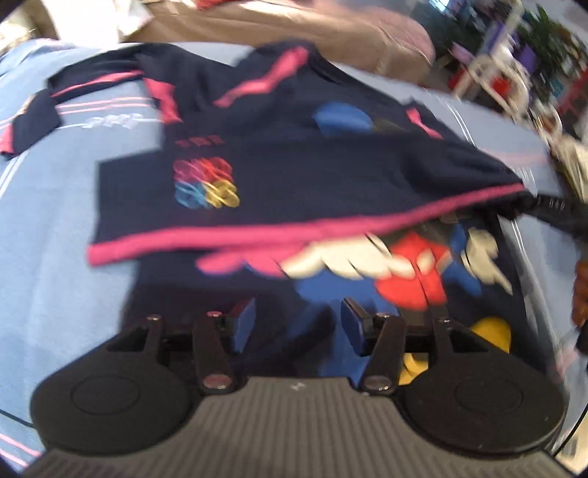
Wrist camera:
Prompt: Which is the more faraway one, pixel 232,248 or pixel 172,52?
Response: Pixel 172,52

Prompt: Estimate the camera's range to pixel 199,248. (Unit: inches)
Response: Around 7.0 inches

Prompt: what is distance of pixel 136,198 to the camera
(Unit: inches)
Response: Around 7.1 inches

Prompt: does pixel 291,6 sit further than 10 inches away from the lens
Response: Yes

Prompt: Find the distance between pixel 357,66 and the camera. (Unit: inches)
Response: Around 38.8 inches

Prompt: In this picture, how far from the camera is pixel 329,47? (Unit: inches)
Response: Around 35.8 inches

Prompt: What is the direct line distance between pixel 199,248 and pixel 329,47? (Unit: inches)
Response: Around 42.7 inches

